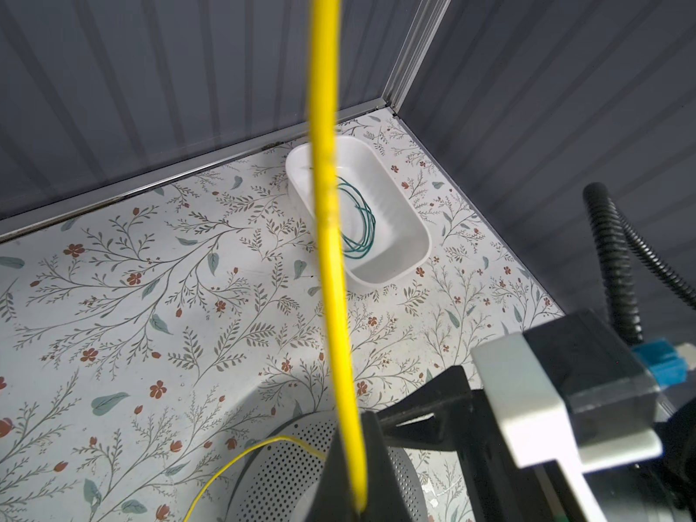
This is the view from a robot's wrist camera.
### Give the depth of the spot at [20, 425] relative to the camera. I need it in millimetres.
Around 294 millimetres

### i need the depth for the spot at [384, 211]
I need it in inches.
Around 20.4 inches

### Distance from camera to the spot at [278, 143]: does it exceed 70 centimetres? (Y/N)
N

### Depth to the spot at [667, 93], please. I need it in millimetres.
Around 383 millimetres

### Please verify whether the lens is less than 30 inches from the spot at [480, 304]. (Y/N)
Y

